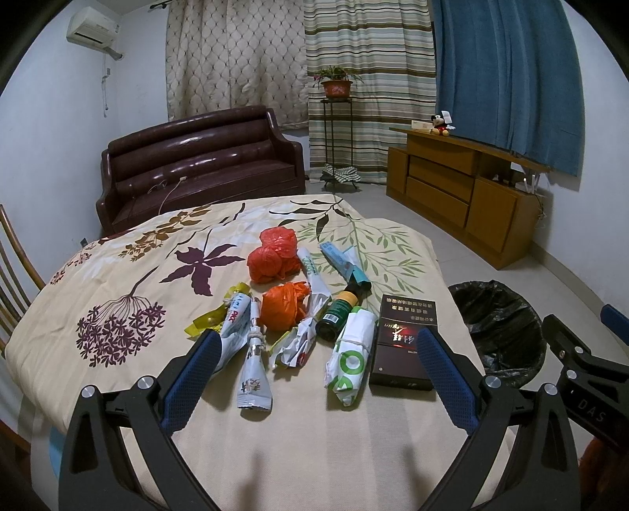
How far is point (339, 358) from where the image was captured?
0.17 metres

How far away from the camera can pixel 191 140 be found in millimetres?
1902

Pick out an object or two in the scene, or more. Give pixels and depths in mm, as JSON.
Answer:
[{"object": "dark rectangular cardboard box", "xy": [403, 346], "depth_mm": 180}]

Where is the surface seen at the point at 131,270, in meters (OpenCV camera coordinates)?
(-0.313, 0.011, 0.317)

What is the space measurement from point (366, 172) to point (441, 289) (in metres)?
2.42

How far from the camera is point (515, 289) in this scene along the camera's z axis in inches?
40.89

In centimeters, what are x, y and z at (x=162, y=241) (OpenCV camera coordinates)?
(-29.9, -4.3, 39.4)

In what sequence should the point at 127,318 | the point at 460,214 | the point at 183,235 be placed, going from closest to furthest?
the point at 127,318 < the point at 183,235 < the point at 460,214

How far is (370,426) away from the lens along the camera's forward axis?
14.6 cm

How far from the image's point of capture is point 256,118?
2.22m

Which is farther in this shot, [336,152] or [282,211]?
[336,152]

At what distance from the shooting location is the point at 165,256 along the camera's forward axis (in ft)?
1.14

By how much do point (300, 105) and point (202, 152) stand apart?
1.19m

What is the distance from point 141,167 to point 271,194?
4.376ft

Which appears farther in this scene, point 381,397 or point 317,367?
point 317,367

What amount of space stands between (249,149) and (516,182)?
233.0cm

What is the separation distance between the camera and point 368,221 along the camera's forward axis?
0.42 metres

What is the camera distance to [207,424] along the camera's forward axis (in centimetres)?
14.3
